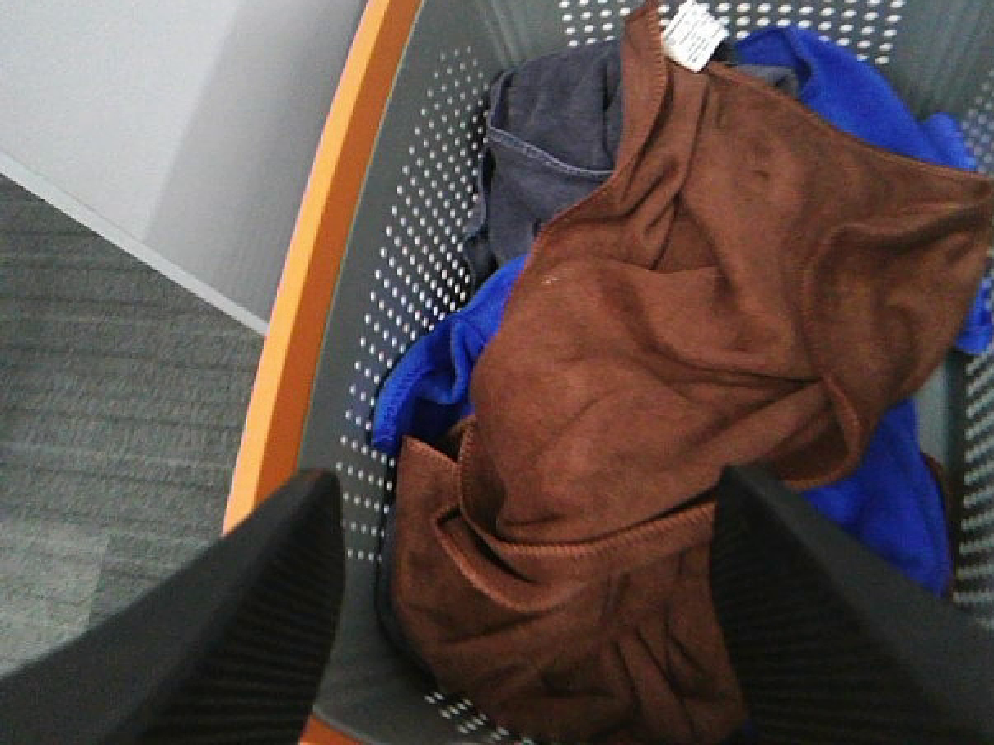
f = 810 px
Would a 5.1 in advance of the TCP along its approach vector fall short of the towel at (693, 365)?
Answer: Yes.
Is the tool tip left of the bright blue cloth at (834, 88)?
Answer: Yes.
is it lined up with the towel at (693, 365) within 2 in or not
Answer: No.
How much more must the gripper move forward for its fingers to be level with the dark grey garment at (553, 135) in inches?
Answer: Still 12 in.
